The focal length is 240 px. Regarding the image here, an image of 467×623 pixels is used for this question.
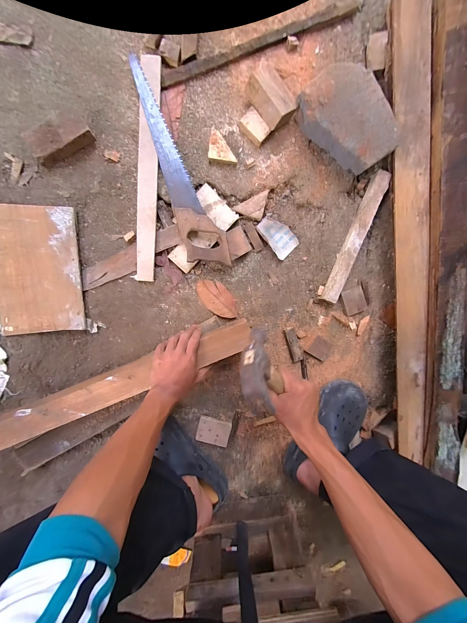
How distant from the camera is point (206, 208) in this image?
1.764 feet

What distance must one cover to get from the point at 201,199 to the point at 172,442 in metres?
0.543

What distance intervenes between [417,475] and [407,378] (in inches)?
8.21

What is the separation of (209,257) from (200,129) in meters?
0.270

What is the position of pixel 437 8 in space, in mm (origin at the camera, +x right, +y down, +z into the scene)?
(405, -602, 480)

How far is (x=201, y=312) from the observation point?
0.571 m

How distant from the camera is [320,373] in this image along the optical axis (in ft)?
1.981

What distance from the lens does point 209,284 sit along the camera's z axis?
57.0 cm

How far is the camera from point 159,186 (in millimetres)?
515

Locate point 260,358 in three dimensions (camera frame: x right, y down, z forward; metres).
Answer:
(0.039, 0.069, 0.355)

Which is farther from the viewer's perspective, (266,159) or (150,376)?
(266,159)

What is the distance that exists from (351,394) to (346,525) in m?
0.272

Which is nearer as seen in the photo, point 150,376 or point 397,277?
point 150,376

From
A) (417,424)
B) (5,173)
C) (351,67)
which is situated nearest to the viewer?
(351,67)

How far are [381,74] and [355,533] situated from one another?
839mm

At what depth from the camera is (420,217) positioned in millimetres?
533

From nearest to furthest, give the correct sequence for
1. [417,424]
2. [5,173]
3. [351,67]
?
1. [351,67]
2. [5,173]
3. [417,424]

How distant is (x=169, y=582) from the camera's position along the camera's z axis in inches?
26.00

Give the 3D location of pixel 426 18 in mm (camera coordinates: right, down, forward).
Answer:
(389, -591, 488)

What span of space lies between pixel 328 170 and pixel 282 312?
0.337m

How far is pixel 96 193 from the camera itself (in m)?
0.515

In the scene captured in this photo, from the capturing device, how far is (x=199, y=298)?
1.859ft

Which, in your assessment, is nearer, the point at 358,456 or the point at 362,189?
the point at 358,456
